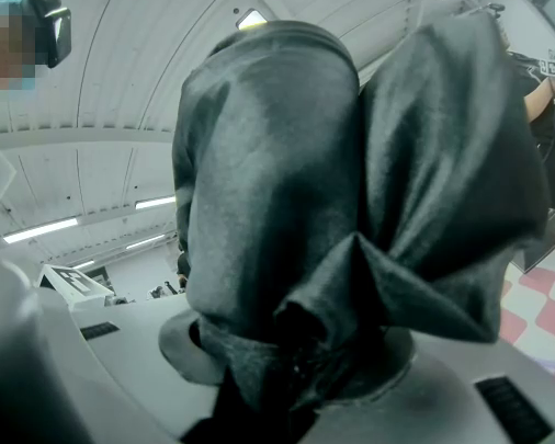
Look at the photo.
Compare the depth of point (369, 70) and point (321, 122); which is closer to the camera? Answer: Point (321, 122)
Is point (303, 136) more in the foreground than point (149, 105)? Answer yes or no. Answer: Yes
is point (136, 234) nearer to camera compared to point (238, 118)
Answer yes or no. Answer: No
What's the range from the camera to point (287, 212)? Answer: ~3.5 in
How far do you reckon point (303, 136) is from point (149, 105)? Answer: ~90.2 in
